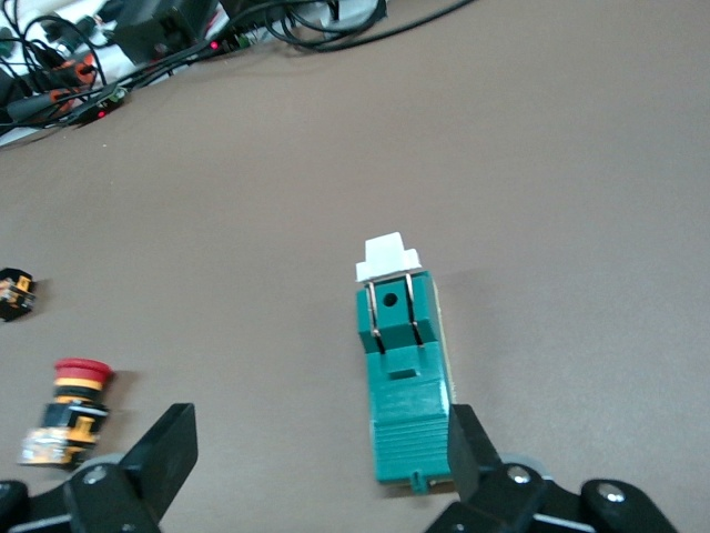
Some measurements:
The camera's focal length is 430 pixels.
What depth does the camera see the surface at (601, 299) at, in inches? 9.8in
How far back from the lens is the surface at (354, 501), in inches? 9.3in
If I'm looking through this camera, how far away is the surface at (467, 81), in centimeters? 38.4cm
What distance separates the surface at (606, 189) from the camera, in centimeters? 28.4cm
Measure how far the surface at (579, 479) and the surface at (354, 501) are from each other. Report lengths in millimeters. 117mm
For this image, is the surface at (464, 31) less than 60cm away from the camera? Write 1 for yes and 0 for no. 1
